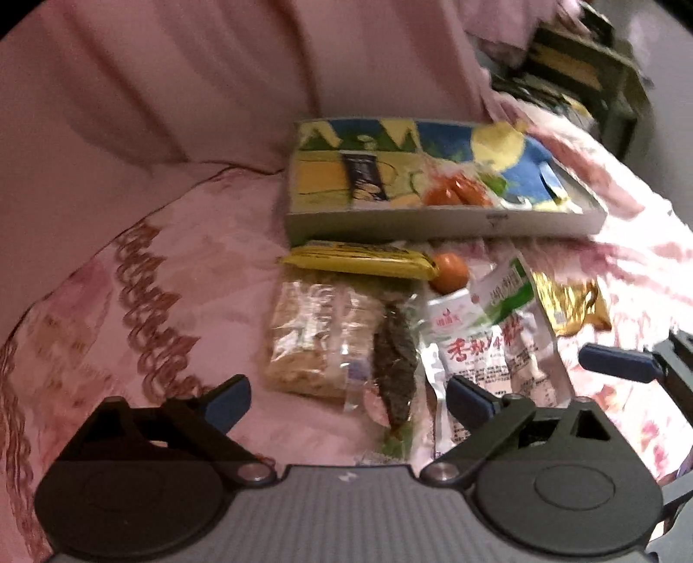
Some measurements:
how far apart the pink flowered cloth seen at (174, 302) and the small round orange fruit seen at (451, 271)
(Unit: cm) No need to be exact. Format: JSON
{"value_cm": 21}

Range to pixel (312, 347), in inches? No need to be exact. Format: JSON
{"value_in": 7}

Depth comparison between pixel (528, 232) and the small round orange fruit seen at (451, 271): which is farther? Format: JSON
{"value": "pixel (528, 232)"}

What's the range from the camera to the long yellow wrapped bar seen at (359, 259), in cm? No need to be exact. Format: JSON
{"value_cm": 22}

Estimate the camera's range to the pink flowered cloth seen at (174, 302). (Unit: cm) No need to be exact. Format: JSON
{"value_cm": 22}

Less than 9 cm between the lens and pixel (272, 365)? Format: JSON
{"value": false}

